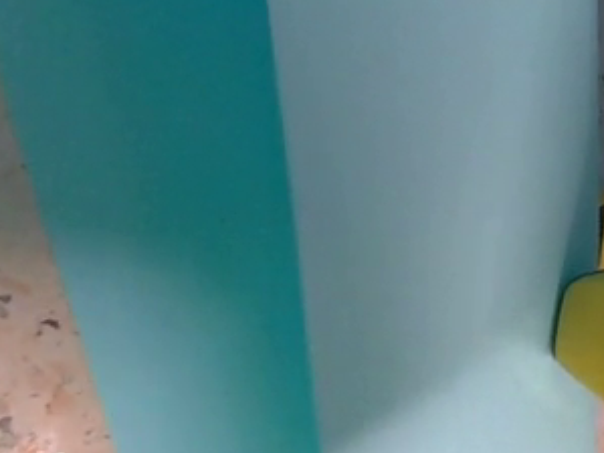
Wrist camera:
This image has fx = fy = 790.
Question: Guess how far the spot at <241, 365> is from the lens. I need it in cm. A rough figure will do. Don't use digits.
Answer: Thirteen centimetres

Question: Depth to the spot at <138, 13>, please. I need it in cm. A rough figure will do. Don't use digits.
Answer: Eleven centimetres

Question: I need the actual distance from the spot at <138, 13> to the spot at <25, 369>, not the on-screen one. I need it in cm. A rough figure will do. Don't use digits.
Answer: Five centimetres

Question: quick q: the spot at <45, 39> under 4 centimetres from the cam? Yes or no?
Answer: No

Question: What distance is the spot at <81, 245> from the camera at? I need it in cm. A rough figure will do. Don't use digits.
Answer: Eleven centimetres

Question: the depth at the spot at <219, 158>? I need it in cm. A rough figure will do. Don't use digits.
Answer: Twelve centimetres

